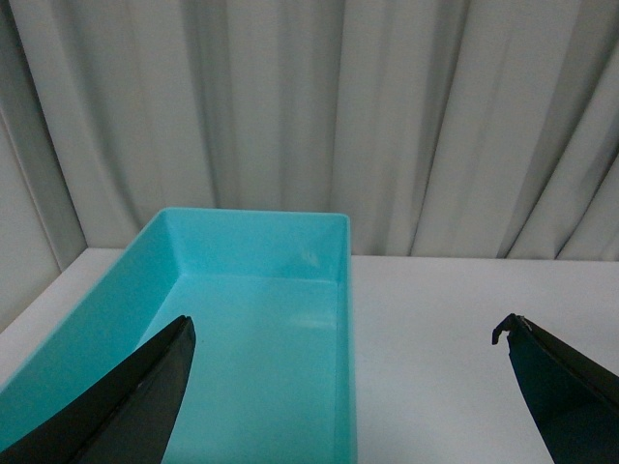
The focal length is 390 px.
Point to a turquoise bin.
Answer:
(291, 233)

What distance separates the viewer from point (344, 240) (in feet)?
1.491

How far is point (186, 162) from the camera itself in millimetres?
497

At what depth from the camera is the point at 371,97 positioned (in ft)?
1.478

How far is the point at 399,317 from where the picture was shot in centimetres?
47.5

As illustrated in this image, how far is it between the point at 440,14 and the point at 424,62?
5.0cm

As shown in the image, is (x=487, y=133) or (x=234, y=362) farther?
(x=487, y=133)

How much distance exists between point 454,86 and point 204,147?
1.009 feet

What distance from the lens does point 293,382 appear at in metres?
0.388

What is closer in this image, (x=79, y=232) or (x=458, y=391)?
(x=458, y=391)

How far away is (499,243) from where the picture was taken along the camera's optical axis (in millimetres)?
568

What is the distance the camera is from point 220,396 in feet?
1.219

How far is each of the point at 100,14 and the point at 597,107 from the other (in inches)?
22.42

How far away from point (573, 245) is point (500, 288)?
14.9 centimetres

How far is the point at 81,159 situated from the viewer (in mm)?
504

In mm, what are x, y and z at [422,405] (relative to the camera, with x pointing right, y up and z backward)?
(109, -163, -372)

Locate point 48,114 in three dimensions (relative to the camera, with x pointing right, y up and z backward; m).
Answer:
(-0.323, 0.153, -0.473)

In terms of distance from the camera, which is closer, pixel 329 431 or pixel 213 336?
pixel 329 431
